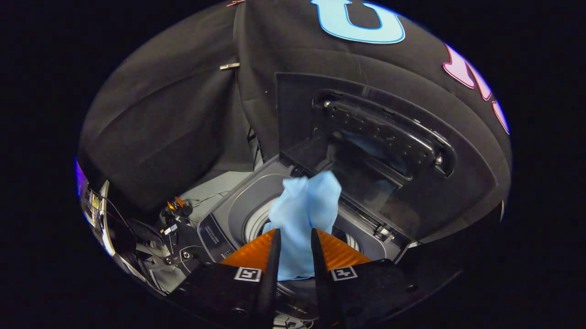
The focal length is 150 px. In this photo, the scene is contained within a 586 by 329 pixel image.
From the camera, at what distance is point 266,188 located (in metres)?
0.323

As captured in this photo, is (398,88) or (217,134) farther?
(217,134)

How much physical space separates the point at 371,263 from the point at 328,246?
0.137 feet

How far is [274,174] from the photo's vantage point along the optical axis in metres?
0.315

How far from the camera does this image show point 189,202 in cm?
103.5

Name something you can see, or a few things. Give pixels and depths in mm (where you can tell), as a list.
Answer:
- light blue cloth [304, 214]
- dark lid [380, 136]
- grey washing machine [229, 214]: 266 mm

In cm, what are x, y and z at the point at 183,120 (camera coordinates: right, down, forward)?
(-65.2, -33.3, 63.0)

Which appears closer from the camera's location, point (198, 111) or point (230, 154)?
point (198, 111)

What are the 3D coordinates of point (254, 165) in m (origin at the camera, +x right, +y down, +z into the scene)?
(-0.349, -0.054, 1.197)

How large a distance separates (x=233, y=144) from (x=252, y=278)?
1.136 m

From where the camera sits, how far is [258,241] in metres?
0.110

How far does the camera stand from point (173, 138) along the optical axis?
2.143 feet

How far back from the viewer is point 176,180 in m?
0.888

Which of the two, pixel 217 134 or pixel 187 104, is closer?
pixel 187 104

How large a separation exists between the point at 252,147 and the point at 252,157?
9.0 centimetres

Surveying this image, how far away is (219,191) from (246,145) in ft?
1.580

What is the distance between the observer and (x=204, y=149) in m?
0.910

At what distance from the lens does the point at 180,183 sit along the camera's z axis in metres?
0.937
